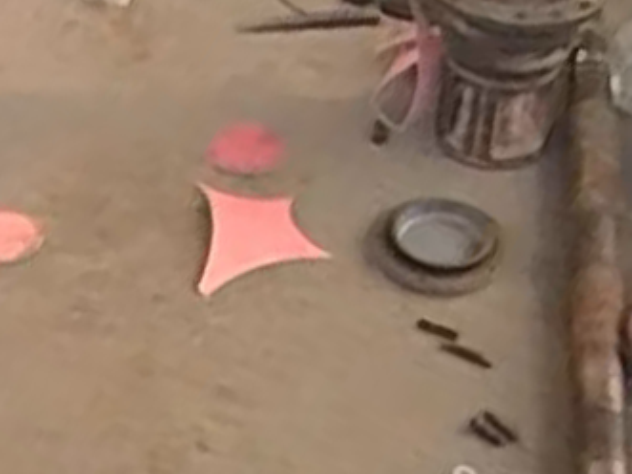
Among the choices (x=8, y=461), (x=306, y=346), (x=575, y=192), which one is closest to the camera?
(x=8, y=461)

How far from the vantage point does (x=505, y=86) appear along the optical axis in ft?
5.969

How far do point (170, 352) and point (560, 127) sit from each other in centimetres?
66.5

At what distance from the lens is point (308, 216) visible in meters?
1.759

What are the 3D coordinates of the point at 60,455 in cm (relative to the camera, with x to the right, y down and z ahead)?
(-25.6, 21.9, 148.3)

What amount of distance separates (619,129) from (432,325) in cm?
57.3

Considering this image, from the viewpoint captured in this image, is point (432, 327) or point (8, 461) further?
point (432, 327)

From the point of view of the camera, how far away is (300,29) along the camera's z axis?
6.797 feet

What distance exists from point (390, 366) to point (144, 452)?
29.8cm

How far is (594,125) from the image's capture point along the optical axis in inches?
79.61

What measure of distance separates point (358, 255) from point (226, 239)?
0.515ft

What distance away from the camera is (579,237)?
168.5 centimetres

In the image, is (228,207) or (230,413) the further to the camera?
(228,207)

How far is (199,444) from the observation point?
1.521 metres

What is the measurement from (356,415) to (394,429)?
0.143 ft

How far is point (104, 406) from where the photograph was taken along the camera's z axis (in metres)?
1.542

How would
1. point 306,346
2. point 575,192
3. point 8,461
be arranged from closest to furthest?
point 8,461
point 306,346
point 575,192

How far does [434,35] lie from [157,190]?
409 mm

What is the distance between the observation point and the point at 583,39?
75.76 inches

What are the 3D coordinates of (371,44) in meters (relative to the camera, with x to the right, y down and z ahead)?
(0.076, -0.263, 2.003)

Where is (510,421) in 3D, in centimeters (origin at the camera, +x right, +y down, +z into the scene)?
(20.9, 19.8, 156.5)

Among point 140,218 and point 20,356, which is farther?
point 140,218

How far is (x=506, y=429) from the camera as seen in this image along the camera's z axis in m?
1.557
